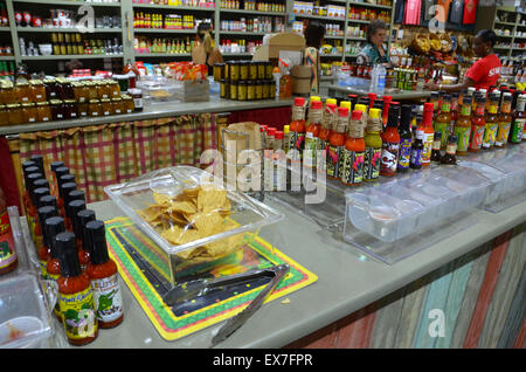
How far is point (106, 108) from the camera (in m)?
3.033
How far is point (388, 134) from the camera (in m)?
1.464
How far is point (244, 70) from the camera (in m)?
3.729
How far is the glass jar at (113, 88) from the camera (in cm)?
309.6
